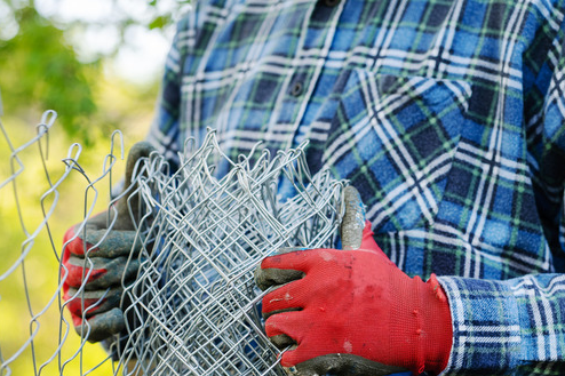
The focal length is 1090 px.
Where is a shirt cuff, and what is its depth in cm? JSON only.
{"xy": [480, 333], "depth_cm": 85.2}
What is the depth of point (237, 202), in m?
0.86
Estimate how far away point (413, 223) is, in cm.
95.9
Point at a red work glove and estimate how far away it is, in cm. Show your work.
Position in the image: (103, 263)
Edges: (85, 336), (135, 144)
Apparent size = sqrt((135 - 85)**2 + (336 - 144)**2) = 198 px
Actual size ~ 17.4 cm
Distance from the camera = focal length * actual size / apparent size = 1090 * 17.4 / 198 = 95.8 cm
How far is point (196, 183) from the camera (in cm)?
86.9
